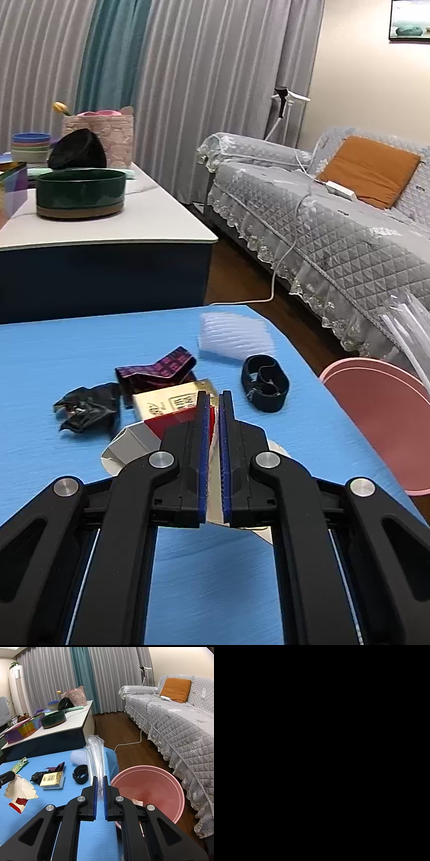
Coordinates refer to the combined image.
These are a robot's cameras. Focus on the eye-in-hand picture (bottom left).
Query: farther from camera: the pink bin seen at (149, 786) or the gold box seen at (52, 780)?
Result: pink bin
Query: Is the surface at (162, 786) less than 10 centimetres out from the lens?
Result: No
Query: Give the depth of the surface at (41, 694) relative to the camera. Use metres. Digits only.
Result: 1.665
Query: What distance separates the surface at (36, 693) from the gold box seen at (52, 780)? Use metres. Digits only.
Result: 2.496
